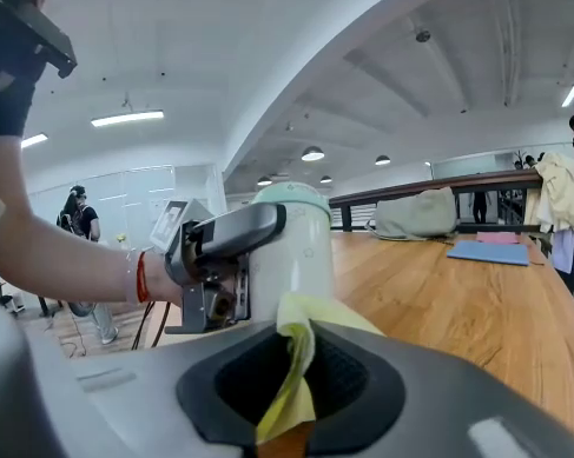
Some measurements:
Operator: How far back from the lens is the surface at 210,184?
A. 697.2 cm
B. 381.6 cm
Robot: B
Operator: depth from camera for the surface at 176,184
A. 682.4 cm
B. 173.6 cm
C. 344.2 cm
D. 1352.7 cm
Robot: C
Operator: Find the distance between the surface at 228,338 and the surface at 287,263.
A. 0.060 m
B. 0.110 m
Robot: A
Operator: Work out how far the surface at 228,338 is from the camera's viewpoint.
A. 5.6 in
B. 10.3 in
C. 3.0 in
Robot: C
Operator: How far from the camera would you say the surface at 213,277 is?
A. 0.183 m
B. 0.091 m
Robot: A
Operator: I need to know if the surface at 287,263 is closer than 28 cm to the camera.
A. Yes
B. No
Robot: A
